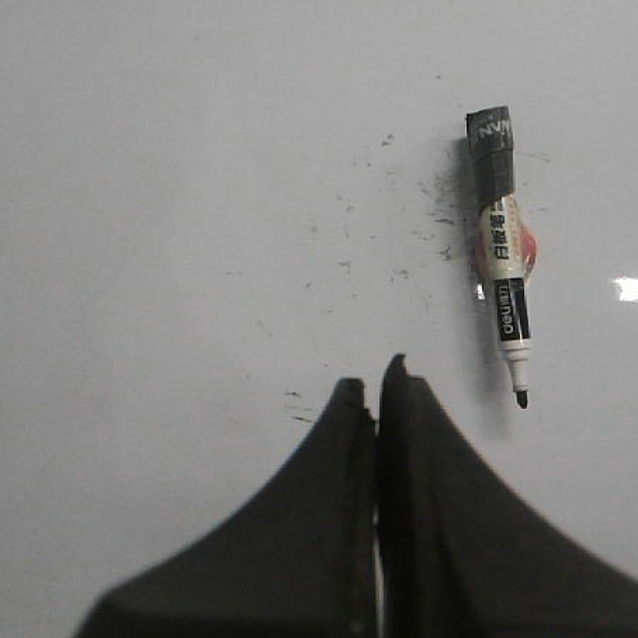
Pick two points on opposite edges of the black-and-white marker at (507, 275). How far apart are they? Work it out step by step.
Physical span ~ 13.2 cm
Edge pixels: (496, 107), (515, 395)
Apparent span = sqrt((515 - 496)**2 + (395 - 107)**2) = 289 px
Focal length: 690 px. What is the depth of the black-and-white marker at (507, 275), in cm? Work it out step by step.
Distance from the camera = focal length * physical span / apparent span = 690 * 13.2 / 289 = 31.5 cm
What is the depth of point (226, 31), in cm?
36.1
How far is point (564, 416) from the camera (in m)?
0.33
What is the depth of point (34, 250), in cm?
35.8
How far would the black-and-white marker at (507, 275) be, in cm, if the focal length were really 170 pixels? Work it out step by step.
Distance from the camera = focal length * physical span / apparent span = 170 * 13.2 / 289 = 7.8 cm
